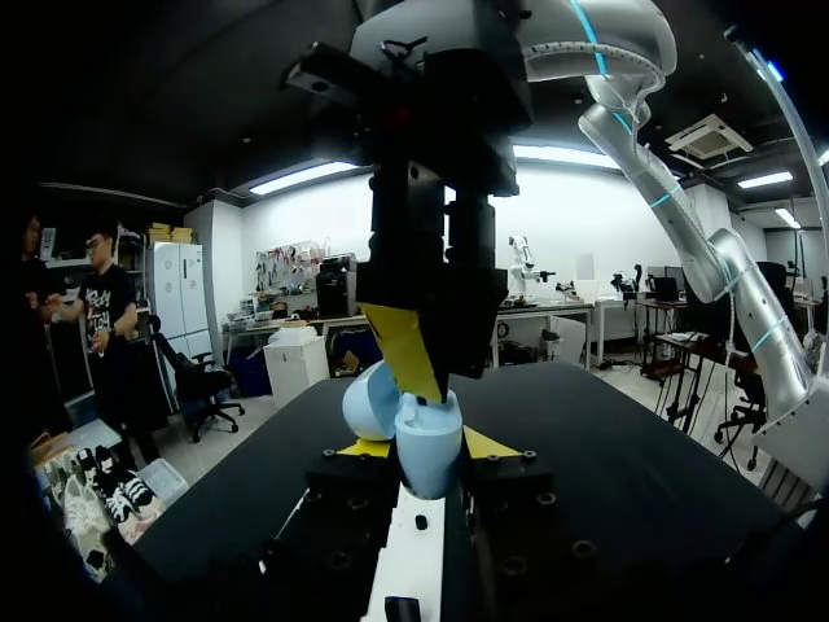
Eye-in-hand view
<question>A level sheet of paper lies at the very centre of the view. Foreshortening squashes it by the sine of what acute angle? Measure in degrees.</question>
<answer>roughly 5 deg</answer>
